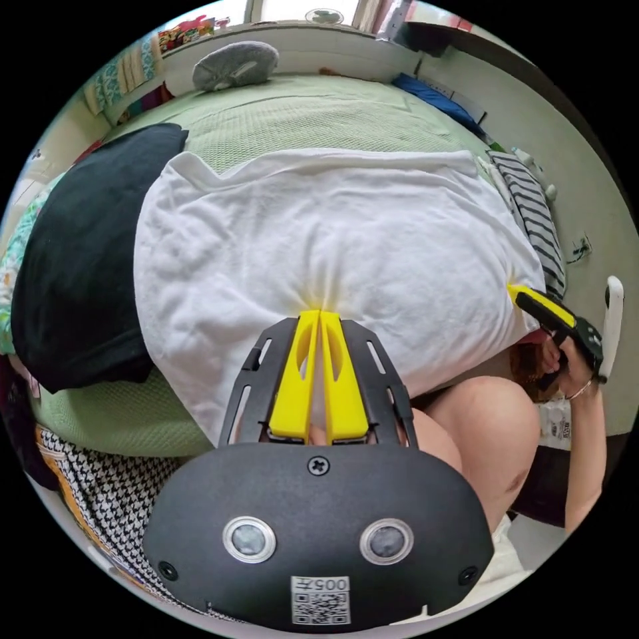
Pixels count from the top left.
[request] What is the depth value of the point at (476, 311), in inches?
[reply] Around 7 in
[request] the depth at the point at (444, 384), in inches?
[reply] Around 8 in
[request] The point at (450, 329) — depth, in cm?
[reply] Around 17 cm
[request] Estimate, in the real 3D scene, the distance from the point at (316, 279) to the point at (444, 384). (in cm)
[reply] Around 21 cm
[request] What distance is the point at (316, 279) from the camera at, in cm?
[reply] Around 16 cm
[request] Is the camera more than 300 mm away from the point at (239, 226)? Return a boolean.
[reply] False
